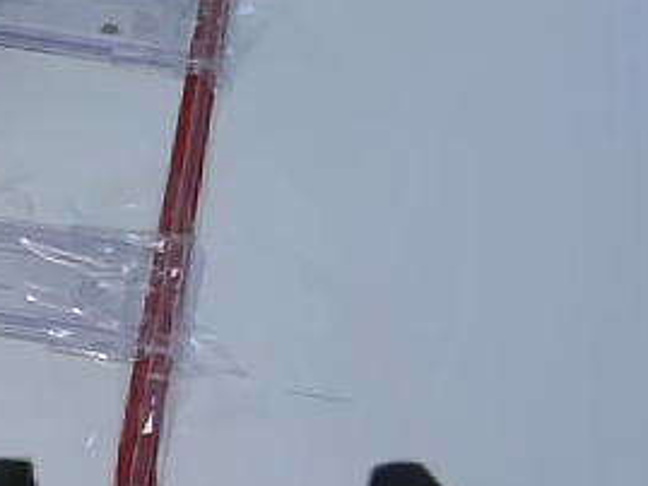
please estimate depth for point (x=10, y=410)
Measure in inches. 12.0 in
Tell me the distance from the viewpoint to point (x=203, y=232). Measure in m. 0.348 m
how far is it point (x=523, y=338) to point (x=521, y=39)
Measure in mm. 122 mm
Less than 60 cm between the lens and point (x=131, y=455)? yep
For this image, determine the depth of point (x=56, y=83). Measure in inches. 14.6 in
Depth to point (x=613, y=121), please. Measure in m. 0.402 m
